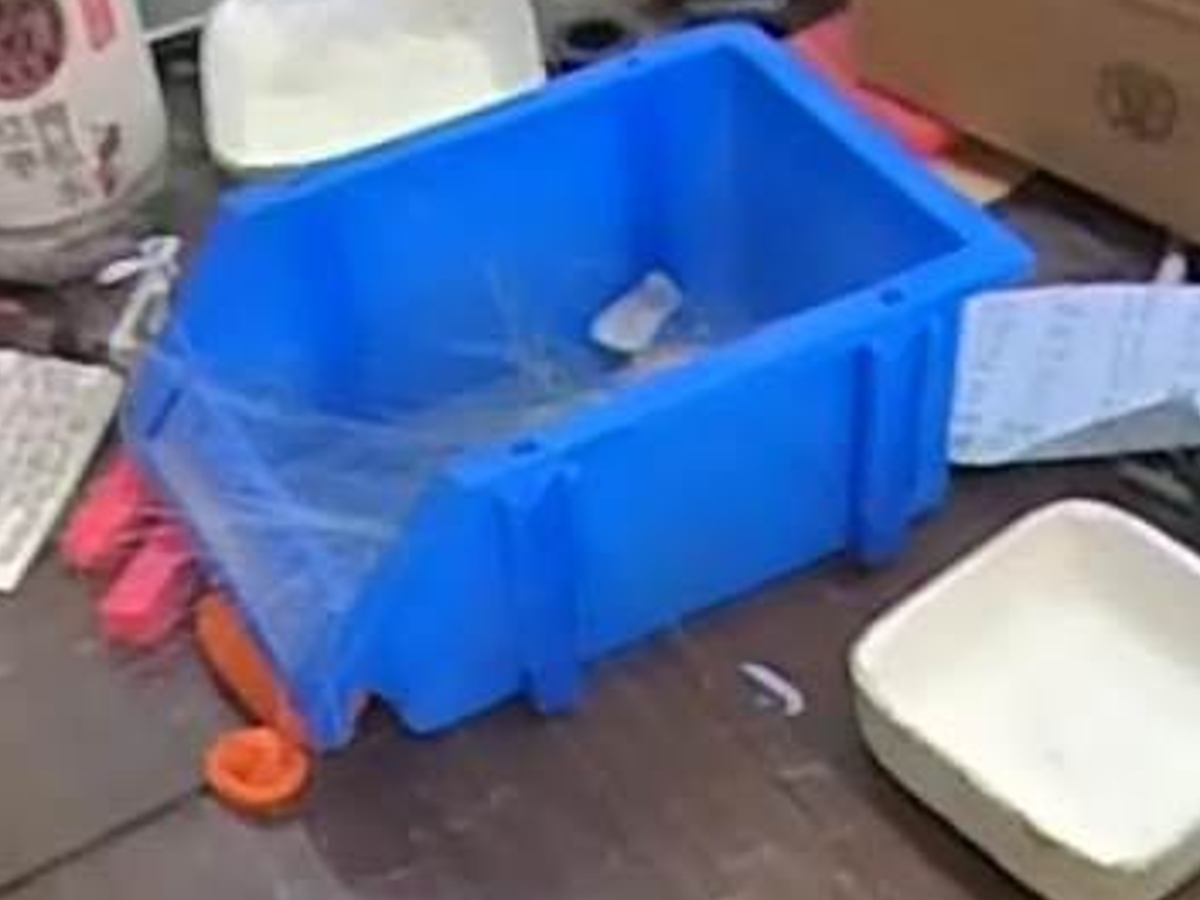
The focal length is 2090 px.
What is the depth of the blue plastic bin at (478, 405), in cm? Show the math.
Opposite edges: (214, 583), (999, 222)
Real span ≈ 20.6 cm
Span in pixels = sqrt((999 - 214)^2 + (583 - 222)^2) = 864 px
Depth = focal length * real span / span in pixels = 2090 * 20.6 / 864 = 49.8 cm
